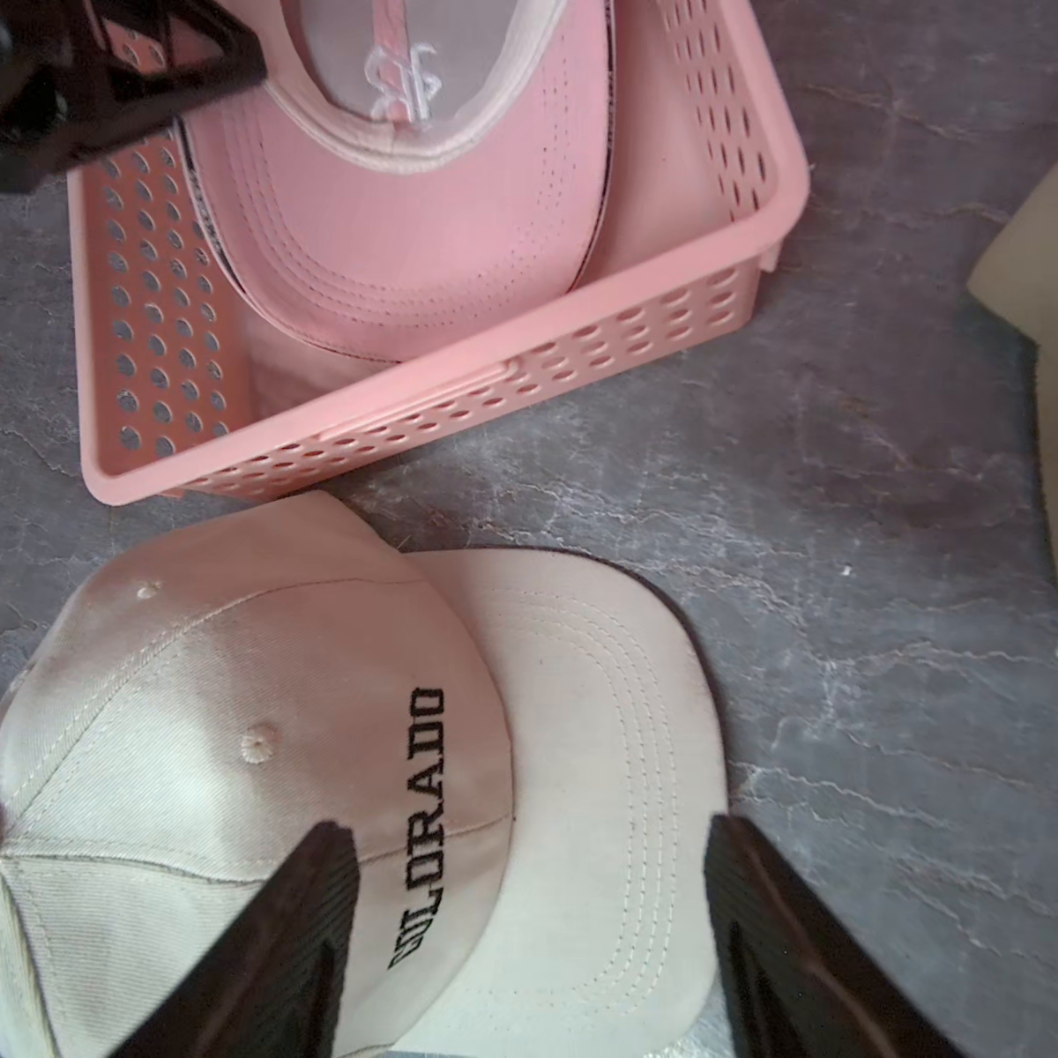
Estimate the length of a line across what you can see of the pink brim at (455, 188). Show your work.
True size: about 16.4 cm
Opposite edges: (221, 256), (609, 145)
Size in the image = sqrt((609 - 221)^2 + (256 - 145)^2) = 404 px
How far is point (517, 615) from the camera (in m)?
0.240
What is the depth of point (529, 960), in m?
0.214
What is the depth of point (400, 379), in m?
0.183
